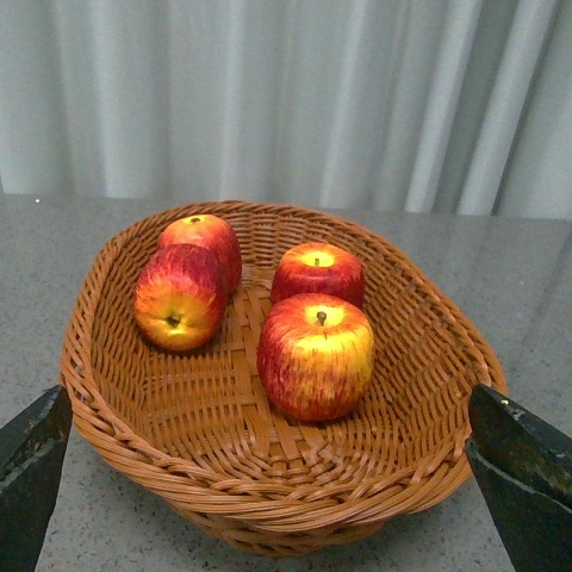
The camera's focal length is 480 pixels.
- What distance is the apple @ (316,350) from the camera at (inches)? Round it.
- I'd estimate 10 inches.
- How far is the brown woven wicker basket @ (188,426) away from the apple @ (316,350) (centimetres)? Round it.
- Somewhere around 9 centimetres.
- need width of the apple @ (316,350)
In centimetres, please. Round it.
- Approximately 7 centimetres.
